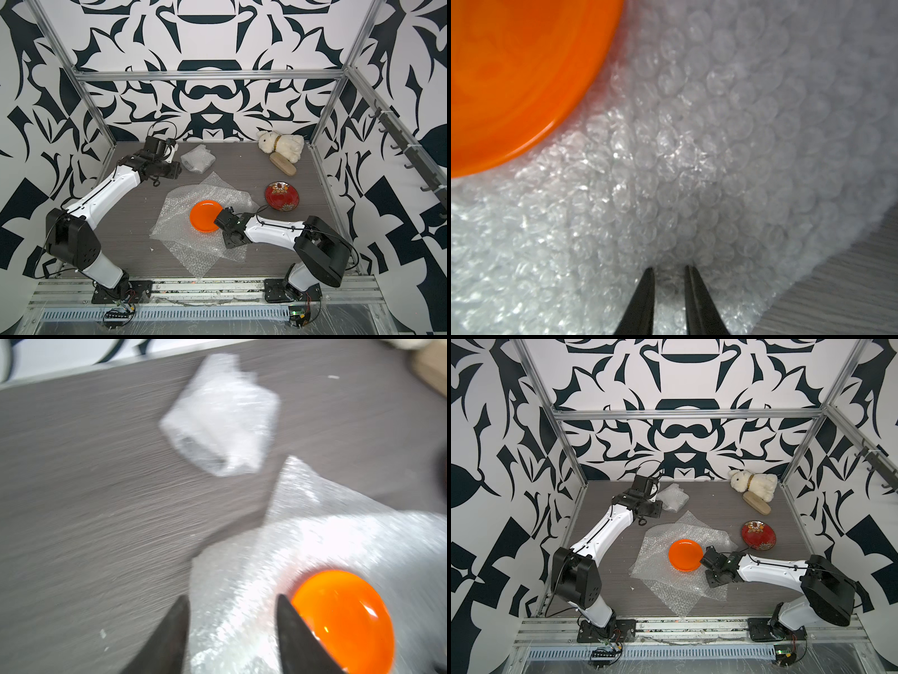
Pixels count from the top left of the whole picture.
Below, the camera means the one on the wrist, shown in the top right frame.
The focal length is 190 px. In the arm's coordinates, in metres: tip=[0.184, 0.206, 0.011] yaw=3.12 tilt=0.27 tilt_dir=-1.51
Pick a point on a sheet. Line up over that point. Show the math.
Sheet: pixel (706, 145)
Going straight down, the gripper lands at: (679, 275)
Error right in the picture: about 0.011 m
Error up in the picture: about 0.061 m
Picture right, in the arm's axes = (cos(yaw), sin(yaw)) = (cos(3.12), sin(3.12)) = (-1.000, 0.022)
Picture up, in the arm's axes = (-sin(yaw), cos(yaw)) = (-0.022, -1.000)
Move = error right * picture right + error up * picture up = 0.011 * (-1.000, 0.022) + 0.061 * (-0.022, -1.000) = (-0.012, -0.061) m
Goal = tip + move = (0.184, 0.206) + (-0.012, -0.061) = (0.172, 0.145) m
Length of the move = sqrt((-0.012)^2 + (-0.061)^2) = 0.062 m
Lined up before the move (within 0.02 m)? 0.062 >= 0.02, so no
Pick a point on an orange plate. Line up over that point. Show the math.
Orange plate: pixel (488, 81)
Going straight down, the gripper lands at: (679, 275)
Error right in the picture: about -0.073 m
Error up in the picture: about 0.084 m
Picture right, in the arm's axes = (cos(yaw), sin(yaw)) = (cos(3.12), sin(3.12)) = (-1.000, 0.022)
Picture up, in the arm's axes = (-sin(yaw), cos(yaw)) = (-0.022, -1.000)
Move = error right * picture right + error up * picture up = -0.073 * (-1.000, 0.022) + 0.084 * (-0.022, -1.000) = (0.071, -0.086) m
Goal = tip + move = (0.184, 0.206) + (0.071, -0.086) = (0.255, 0.120) m
Length of the move = sqrt(0.071^2 + (-0.086)^2) = 0.112 m
Lined up before the move (within 0.02 m)? 0.112 >= 0.02, so no
